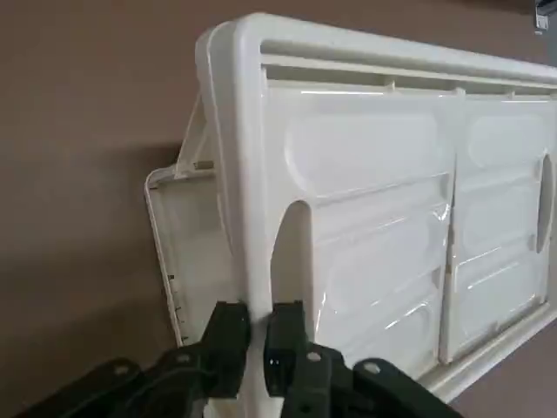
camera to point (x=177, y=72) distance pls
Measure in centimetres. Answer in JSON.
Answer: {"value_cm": 34.2}
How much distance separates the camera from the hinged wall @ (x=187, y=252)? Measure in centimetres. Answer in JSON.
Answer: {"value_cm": 34.1}
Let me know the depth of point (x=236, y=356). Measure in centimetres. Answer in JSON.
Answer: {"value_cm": 10.6}
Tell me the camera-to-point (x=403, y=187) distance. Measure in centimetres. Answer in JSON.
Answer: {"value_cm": 18.5}
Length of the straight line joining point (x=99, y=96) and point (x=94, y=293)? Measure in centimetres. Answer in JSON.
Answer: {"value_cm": 18.0}
